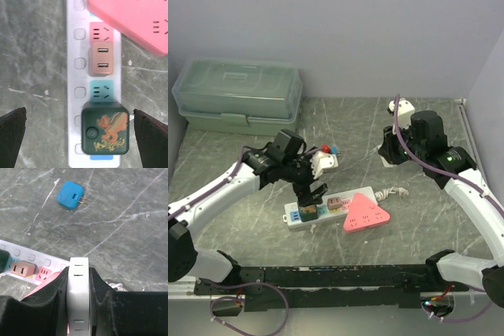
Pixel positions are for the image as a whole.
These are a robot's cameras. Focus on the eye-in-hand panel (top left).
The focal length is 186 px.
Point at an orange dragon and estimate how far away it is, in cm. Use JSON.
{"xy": [105, 129], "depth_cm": 21.3}
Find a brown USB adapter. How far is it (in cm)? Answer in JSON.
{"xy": [101, 58], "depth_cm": 22.2}
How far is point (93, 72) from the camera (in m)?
0.224
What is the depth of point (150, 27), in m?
0.236
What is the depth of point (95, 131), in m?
0.212
